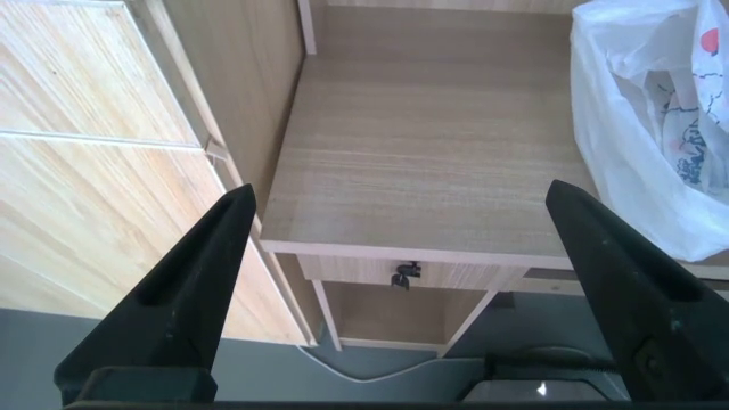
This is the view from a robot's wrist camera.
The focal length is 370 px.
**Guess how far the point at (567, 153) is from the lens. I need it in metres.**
about 0.481 metres

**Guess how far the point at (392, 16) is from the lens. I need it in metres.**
about 0.640 metres

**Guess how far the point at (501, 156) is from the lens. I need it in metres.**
about 0.476 metres

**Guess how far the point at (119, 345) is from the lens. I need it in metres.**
about 0.072 metres

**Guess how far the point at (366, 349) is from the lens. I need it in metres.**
about 1.031 metres

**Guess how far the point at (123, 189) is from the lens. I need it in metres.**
about 0.399 metres

